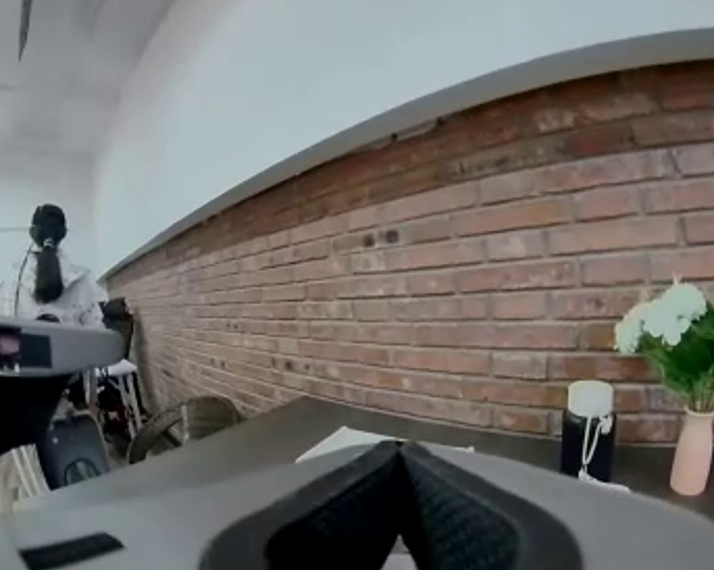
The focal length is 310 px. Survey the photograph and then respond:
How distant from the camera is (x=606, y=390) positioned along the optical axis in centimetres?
35.6

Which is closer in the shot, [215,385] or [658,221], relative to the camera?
[658,221]

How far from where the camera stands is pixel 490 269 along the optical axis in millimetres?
586

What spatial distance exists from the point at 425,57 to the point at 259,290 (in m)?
0.893

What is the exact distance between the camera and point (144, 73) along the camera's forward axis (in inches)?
70.95

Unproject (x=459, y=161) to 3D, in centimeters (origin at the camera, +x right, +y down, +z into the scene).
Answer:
(20.9, -26.2, 61.0)

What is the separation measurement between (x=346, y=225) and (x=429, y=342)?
372 millimetres

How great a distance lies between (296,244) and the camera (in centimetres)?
96.3

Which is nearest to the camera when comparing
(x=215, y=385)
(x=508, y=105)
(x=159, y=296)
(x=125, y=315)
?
(x=508, y=105)

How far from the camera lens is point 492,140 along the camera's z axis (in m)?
0.560

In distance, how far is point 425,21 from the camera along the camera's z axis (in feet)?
1.593

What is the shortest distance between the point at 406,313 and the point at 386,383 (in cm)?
19.9

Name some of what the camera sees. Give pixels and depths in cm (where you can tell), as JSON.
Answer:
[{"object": "brick wall", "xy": [563, 234], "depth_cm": 49.0}, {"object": "pink vase", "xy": [690, 454]}, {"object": "black bottle", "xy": [588, 433], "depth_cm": 34.2}, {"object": "white box", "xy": [340, 442]}]

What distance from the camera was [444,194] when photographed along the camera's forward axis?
25.18 inches

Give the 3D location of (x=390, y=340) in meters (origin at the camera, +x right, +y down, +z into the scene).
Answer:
(0.080, 0.135, 0.756)

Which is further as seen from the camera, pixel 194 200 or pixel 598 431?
pixel 194 200

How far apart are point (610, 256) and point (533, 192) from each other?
18.4 cm

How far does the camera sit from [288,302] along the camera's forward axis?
1008 mm
